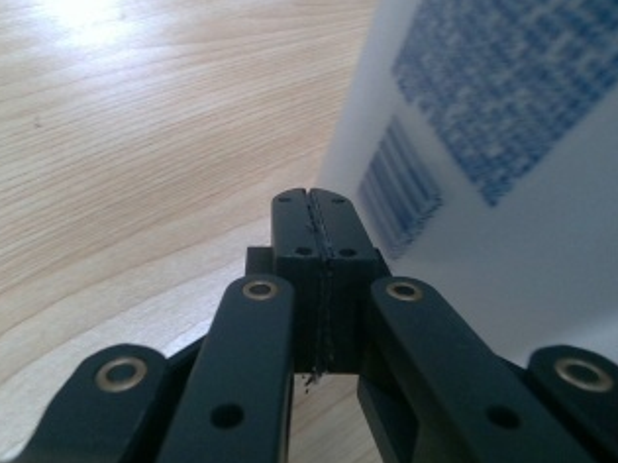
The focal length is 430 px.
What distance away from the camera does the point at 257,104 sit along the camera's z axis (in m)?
0.19

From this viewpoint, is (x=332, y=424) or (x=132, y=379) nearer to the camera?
(x=132, y=379)

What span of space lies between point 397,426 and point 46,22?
23.3 cm

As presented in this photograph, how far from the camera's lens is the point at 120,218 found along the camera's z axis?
15.2 centimetres

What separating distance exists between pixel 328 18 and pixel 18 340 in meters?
0.21

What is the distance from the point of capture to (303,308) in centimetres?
8.6

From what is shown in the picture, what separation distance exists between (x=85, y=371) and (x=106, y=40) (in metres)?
0.19

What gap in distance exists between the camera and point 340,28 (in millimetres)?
229

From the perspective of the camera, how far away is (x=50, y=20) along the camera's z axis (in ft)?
0.65

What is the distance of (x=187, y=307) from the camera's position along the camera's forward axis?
140 millimetres

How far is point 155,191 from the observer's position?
16.1 cm

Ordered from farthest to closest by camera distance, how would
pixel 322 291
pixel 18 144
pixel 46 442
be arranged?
pixel 18 144
pixel 322 291
pixel 46 442

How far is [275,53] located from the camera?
0.21 metres

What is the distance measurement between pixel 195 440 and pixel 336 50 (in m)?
0.21

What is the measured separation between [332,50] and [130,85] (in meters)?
0.10

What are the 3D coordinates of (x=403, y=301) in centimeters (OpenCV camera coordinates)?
(1.6, 1.2, 7.5)

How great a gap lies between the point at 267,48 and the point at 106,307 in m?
0.15

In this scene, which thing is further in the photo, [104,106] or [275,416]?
[104,106]

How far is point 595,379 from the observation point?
64 mm

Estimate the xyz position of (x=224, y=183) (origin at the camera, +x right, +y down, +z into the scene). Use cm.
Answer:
(-3.4, -1.9, 16.8)

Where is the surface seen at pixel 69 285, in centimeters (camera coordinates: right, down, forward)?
(-8.0, 1.8, 13.7)

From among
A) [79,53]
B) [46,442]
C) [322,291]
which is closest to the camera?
[46,442]
